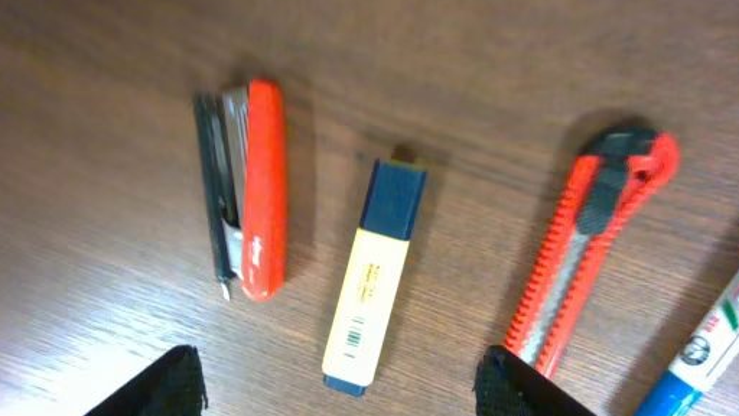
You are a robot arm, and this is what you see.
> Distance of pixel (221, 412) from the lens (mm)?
258mm
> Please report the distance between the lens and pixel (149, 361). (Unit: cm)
26.1cm
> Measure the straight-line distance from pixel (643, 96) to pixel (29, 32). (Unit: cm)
31.6cm
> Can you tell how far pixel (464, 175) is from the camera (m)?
0.226m
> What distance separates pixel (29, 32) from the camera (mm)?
248mm
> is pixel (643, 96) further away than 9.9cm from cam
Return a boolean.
true
